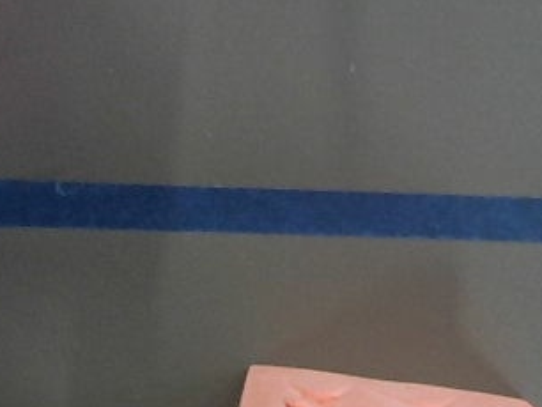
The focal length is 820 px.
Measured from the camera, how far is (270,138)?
175mm

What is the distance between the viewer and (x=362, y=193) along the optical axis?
176 millimetres

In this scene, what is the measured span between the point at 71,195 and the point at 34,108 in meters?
0.019

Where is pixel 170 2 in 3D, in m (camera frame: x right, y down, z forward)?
(-0.021, -0.042, 0.174)

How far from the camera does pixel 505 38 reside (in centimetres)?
17.2

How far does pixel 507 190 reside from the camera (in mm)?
175

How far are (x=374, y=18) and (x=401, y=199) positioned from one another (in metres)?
0.039

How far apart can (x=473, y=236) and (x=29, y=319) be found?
9.7 cm

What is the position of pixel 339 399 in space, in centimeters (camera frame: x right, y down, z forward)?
(1.3, 3.8, 16.1)

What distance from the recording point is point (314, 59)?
0.174m

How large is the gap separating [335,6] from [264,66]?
20 millimetres

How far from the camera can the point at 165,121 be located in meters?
0.176

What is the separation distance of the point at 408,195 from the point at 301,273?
2.8 centimetres

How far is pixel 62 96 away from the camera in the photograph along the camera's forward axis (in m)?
0.176

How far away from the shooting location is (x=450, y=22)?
173mm

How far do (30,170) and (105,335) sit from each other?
0.038 metres

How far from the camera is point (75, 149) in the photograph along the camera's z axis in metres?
0.176

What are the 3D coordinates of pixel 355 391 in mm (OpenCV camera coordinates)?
(17, 39, 167)
